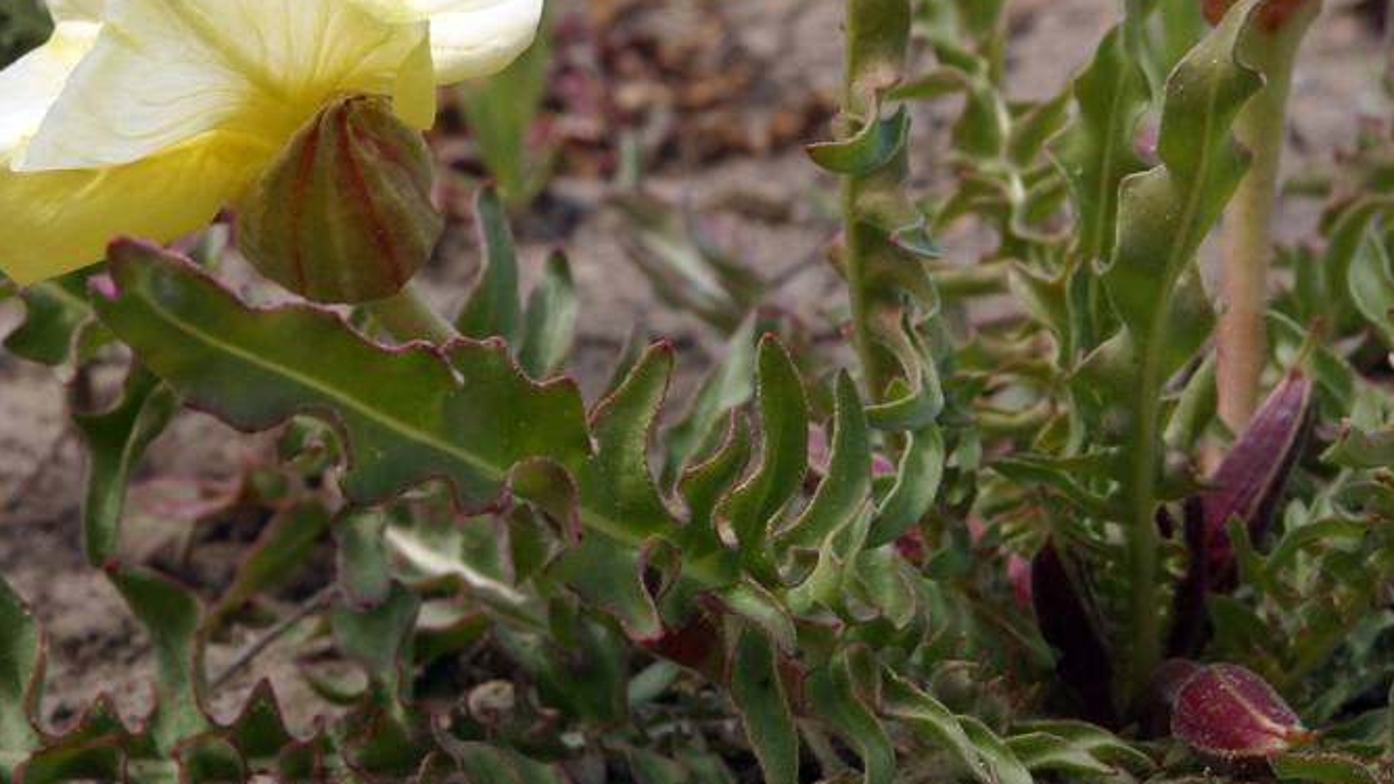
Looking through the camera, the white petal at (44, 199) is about 0.190 metres away.
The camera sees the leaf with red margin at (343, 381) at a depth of 0.193 metres.
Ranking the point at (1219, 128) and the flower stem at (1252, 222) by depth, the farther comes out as the flower stem at (1252, 222).
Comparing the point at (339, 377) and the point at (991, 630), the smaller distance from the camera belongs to the point at (339, 377).
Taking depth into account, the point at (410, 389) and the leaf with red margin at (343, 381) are 0.006 metres apart.
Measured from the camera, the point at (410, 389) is 0.196 metres away.
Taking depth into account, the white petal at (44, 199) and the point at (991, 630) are 0.106 metres apart.
